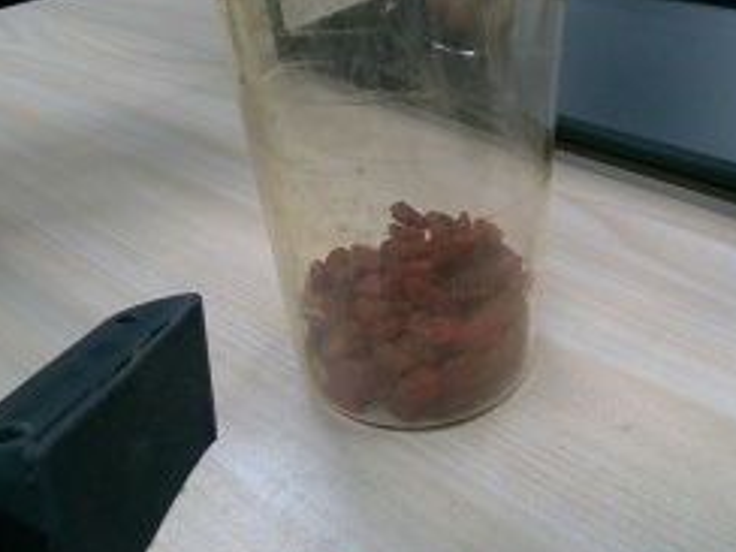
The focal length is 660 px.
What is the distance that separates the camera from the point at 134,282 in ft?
0.718

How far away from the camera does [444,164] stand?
119 mm

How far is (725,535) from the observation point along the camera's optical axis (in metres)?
0.129

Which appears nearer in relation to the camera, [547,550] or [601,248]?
[547,550]

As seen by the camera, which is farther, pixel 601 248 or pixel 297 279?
pixel 601 248

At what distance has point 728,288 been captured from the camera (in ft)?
0.613

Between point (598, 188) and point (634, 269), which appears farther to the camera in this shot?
point (598, 188)

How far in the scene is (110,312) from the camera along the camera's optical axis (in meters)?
0.207

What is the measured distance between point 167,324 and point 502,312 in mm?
81

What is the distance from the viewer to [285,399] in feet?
0.564

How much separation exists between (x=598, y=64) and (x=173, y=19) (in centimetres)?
27.9

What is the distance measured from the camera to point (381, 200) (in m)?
0.123

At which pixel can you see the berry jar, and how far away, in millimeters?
(402, 143), 116 millimeters

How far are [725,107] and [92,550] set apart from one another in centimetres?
28.1

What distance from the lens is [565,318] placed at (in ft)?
0.605

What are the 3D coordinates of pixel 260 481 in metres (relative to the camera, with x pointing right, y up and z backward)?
(-0.024, -0.047, -0.154)

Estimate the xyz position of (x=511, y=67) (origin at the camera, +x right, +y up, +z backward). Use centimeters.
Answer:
(2.5, 3.6, -11.3)

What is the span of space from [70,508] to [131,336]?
23 millimetres
